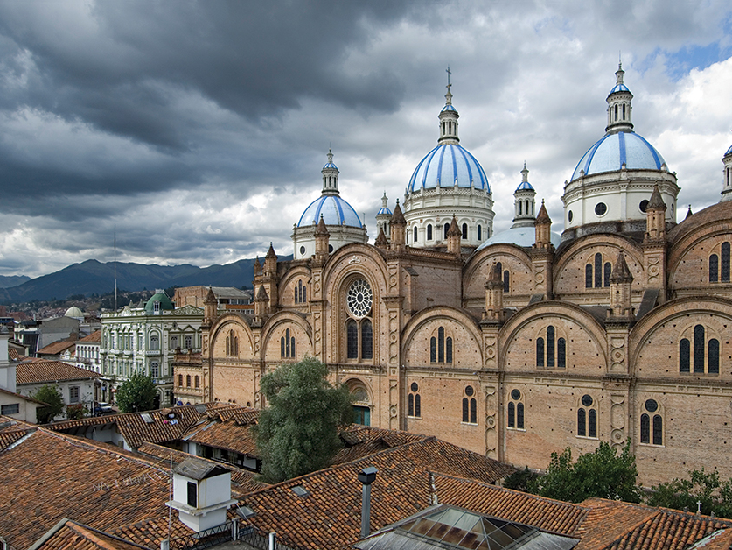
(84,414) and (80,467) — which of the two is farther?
(84,414)

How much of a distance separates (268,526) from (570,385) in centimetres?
2042

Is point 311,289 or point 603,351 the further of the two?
point 311,289

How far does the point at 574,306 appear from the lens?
98.4 feet

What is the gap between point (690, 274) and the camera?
31.2 meters

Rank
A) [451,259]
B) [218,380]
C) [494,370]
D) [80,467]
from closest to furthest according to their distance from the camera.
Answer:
[80,467] < [494,370] < [451,259] < [218,380]

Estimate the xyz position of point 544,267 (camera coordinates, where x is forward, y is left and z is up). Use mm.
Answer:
(36788, -12093, 501)

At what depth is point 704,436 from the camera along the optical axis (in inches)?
1030

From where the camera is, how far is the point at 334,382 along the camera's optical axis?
40334 mm

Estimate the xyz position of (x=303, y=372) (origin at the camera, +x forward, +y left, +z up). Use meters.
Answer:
(24.93, 2.93, -4.53)

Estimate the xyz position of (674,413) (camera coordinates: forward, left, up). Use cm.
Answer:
(2705, -1532, -689)

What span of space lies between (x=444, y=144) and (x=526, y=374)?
2943cm

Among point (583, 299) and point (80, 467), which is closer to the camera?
point (80, 467)

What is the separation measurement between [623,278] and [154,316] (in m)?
47.0

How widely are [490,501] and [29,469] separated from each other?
1698 centimetres

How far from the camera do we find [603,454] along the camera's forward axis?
73.1 feet

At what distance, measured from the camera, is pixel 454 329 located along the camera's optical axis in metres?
34.8

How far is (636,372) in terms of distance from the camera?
92.5ft

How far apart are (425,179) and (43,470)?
40211 millimetres

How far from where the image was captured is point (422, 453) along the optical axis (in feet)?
77.7

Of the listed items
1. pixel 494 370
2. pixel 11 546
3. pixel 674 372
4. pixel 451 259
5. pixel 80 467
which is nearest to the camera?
pixel 11 546

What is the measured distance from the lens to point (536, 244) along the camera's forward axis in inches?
1471

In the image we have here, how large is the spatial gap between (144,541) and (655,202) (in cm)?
3128
